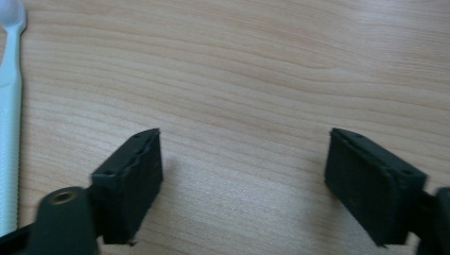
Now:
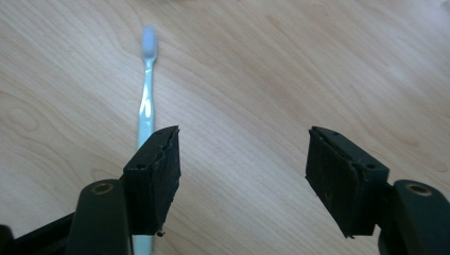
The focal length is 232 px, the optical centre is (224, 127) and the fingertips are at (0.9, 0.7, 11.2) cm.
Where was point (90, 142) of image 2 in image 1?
out of view
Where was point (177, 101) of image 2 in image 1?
[61, 59]
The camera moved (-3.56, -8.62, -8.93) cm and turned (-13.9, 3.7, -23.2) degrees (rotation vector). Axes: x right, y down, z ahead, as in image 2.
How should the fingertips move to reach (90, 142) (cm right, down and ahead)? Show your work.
Match in image 1: out of view, so can't triangulate
Depth ≈ 18.0 cm
Right of the camera = (x - centre x) · depth / focal length = (90 - 224) · 18.0 / 232 = -10.4 cm
Down from the camera = (y - centre y) · depth / focal length = (142 - 127) · 18.0 / 232 = 1.2 cm
Offset = (right, down, depth) - fingertips = (-10.4, 1.2, 18.0) - (0.9, 0.7, 11.2) = (-11.3, 0.5, 6.8) cm
Would closing now pinch that exact spot? no
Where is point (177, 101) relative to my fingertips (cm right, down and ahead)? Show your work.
Match in image 1: (61, 59)
Lens distortion: small
Corrected for the turn = (61, 59) rotated by (13.9, -3.7, 23.2) degrees = (72, -91)
Parallax in y = -91 - 101 = -192 px
Pixels from centre = -91 - 127 = -218 px
Depth = (focal length · move down - pixels from centre · move ahead) / parallax = (232 · (-8.62) - (-218) · (-8.93)) / (-192) = (-1999.84 - 1946.74) / (-192) = -3946.58 / (-192) = 20.6 cm
Right of the camera = (x - centre x) · depth / focal length = (177 - 224) · 20.6 / 232 = -4.2 cm
Down from the camera = (y - centre y) · depth / focal length = (101 - 127) · 20.6 / 232 = -2.3 cm
Offset = (right, down, depth) - fingertips = (-4.2, -2.3, 20.6) - (0.9, 0.7, 11.2) = (-5.1, -3.0, 9.4) cm
Would closing now pinch that exact spot? no
